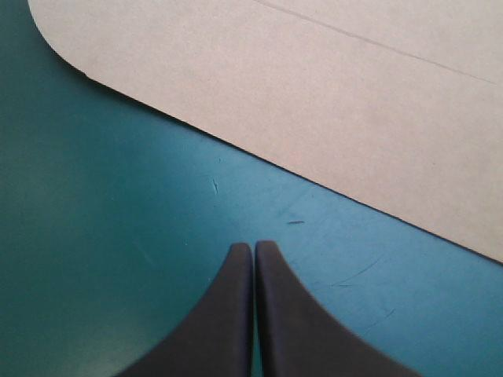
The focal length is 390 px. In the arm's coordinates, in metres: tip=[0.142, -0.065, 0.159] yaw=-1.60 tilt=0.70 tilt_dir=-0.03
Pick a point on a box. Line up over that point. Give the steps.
Box: pixel (314, 78)
Going straight down, the gripper lands at: (251, 286)
Offset right in the picture ≈ 0.044 m
Offset up in the picture ≈ 0.127 m
Picture right, in the arm's axes = (cos(yaw), sin(yaw)) = (cos(-1.60), sin(-1.60)) = (-0.029, -1.000)
Picture up, in the arm's axes = (-sin(yaw), cos(yaw)) = (1.000, -0.029)
Move = offset right · picture right + offset up · picture up = 0.044 · (-0.029, -1.000) + 0.127 · (1.000, -0.029) = (0.126, -0.048) m
New position = tip + move = (0.142, -0.065) + (0.126, -0.048) = (0.268, -0.113) m
Distance to move = √(0.126² + (-0.048)²) = 0.135 m
Lined up already (within 0.02 m)? 0.135 ≥ 0.02, so no
